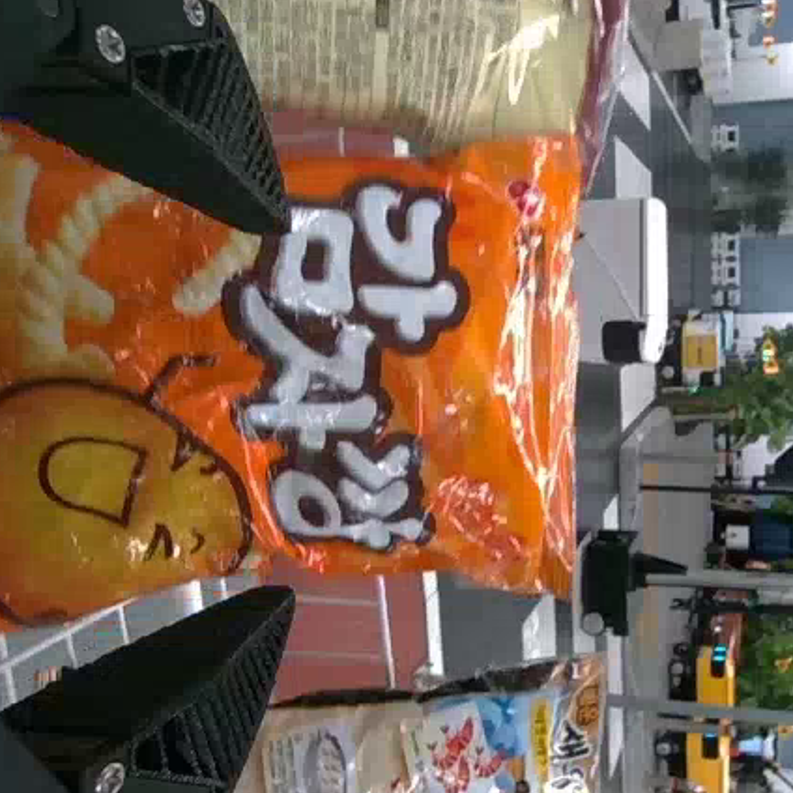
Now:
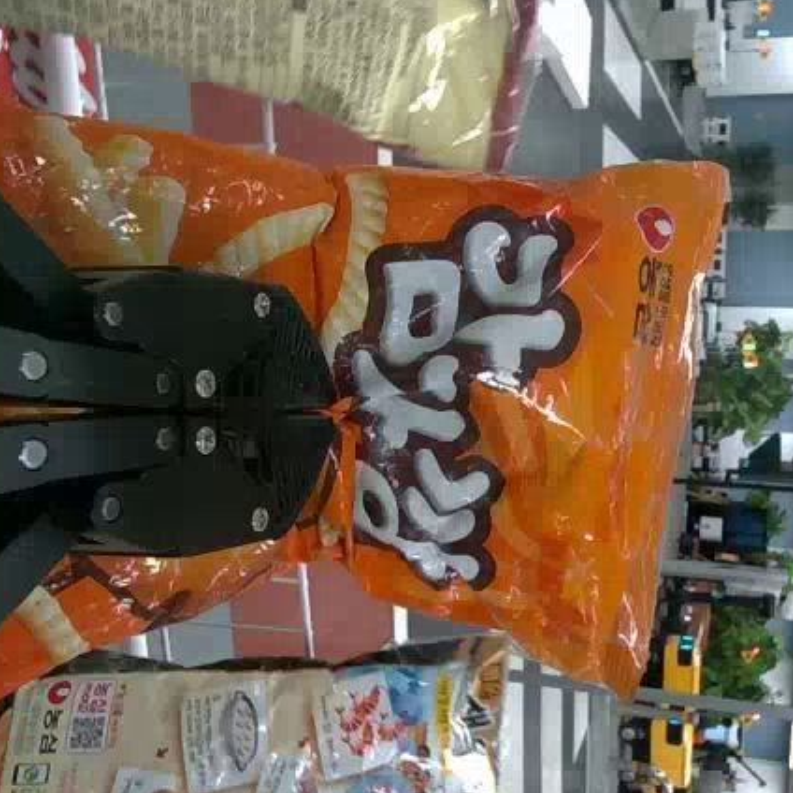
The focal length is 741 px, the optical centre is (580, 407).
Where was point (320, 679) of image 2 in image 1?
[408, 712]
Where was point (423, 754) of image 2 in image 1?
[523, 790]
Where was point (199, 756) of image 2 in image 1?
out of view
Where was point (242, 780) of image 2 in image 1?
out of view
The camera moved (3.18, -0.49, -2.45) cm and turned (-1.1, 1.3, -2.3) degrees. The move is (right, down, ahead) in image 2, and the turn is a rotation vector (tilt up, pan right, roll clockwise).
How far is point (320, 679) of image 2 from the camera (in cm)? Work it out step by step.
In image 1: (408, 712)
Lens distortion: small
With the camera's turn undone = (408, 712) rotated by (1.1, -1.3, 2.3) degrees = (380, 690)
Shift in x = 380 − 320 = 60 px
Pixels from centre = 380 − 580 = -200 px
Depth = (focal length × move right − pixels from centre × move ahead) ÷ shift = (741 × 3.18 − (-200) × (-2.45)) ÷ 60 = (2356.38 − 490) ÷ 60 = 1866.38 ÷ 60 = 31.1 cm
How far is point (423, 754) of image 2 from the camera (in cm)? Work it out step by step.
In image 1: (523, 790)
Lens distortion: small
With the camera's turn undone = (523, 790) rotated by (1.1, -1.3, 2.3) degrees = (492, 770)
Shift in x = 492 − 423 = 69 px
Pixels from centre = 492 − 580 = -88 px
Depth = (focal length × move right − pixels from centre × move ahead) ÷ shift = (741 × 3.18 − (-88) × (-2.45)) ÷ 69 = (2356.38 − 215.6) ÷ 69 = 2140.78 ÷ 69 = 31.0 cm
